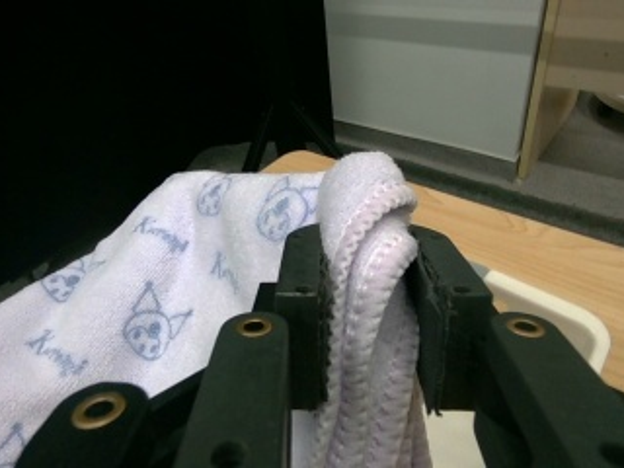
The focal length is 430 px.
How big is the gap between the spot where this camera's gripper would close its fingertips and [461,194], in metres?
1.339

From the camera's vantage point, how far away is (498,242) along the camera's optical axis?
36.6 cm

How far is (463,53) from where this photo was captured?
1.224 meters

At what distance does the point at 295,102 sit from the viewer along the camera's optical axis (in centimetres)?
134.0

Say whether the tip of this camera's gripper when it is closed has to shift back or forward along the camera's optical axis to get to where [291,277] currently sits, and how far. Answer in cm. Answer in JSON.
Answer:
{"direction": "back", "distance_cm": 3.1}

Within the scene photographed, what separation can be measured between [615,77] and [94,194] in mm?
1420

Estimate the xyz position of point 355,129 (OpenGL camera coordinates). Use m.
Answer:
(0.171, 0.404, -1.638)

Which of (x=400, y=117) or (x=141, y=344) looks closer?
(x=141, y=344)

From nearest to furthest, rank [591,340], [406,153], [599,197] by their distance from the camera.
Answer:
[591,340] < [599,197] < [406,153]

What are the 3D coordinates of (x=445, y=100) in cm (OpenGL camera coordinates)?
(43.1, 43.1, -134.8)

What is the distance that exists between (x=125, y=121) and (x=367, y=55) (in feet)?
2.601

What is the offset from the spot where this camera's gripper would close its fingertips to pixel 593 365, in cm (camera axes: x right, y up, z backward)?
(11.5, -5.3, -7.4)

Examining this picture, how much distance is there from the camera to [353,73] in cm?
148.8

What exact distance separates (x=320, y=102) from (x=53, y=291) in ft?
4.108

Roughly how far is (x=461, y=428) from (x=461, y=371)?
0.208m

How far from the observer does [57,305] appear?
13.9 cm

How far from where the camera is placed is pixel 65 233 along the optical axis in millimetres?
1200

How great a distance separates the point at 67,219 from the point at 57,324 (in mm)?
1215

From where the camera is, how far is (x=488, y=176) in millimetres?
1399

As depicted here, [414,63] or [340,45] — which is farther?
[340,45]

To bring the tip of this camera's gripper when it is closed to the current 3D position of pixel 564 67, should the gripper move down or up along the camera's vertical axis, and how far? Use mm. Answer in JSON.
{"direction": "up", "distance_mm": 454}

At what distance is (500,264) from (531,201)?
1078 millimetres

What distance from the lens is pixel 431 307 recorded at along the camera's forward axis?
79 millimetres

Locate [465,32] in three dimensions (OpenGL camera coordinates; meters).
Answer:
(0.436, 0.575, -1.185)

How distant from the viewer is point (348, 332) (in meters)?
0.083

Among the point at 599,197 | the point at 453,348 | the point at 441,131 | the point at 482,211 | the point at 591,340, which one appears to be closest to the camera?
the point at 453,348

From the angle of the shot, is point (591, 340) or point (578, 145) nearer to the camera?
point (591, 340)
